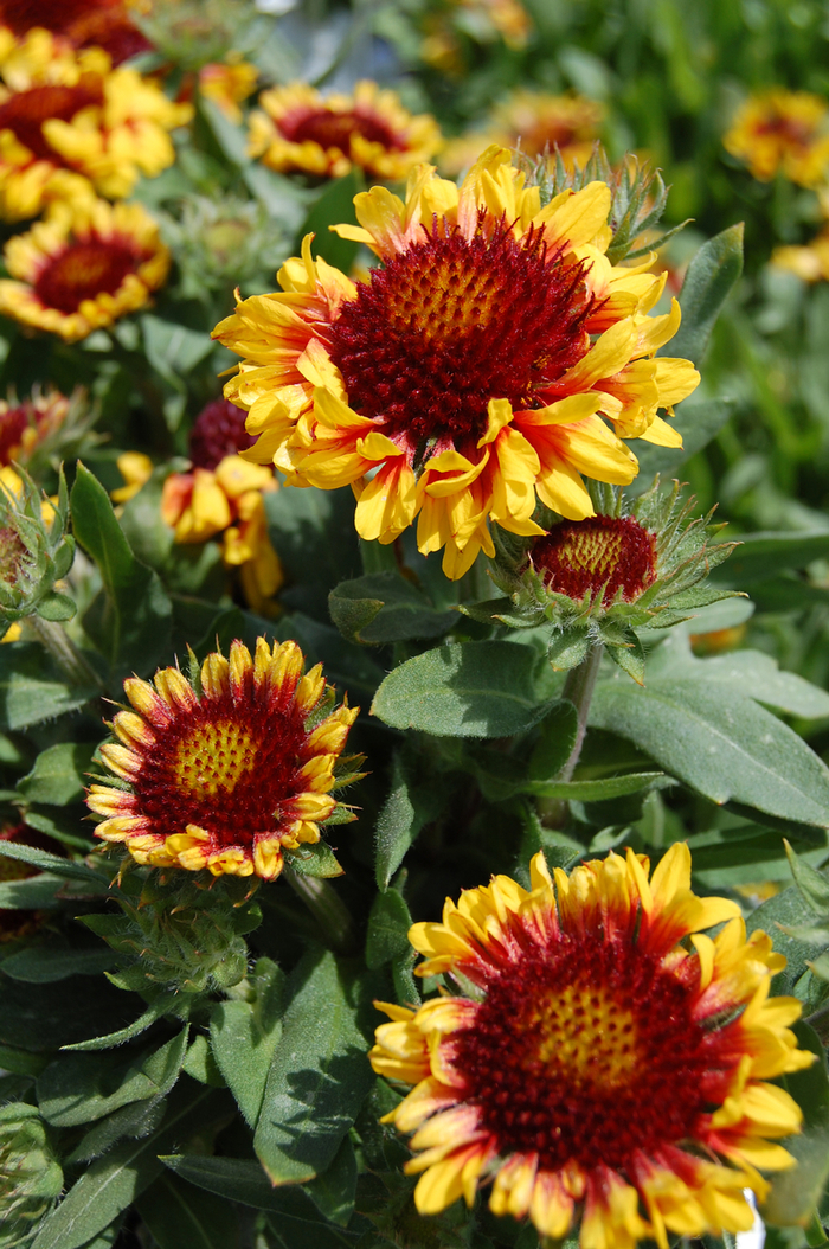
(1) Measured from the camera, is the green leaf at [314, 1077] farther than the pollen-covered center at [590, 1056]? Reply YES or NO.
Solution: YES
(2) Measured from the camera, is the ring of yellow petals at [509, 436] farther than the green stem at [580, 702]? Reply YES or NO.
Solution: NO
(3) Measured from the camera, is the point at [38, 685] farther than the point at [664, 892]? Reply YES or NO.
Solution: YES
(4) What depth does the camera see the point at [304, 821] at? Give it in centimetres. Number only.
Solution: 21.8
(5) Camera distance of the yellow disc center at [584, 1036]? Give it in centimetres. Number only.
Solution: 20.3
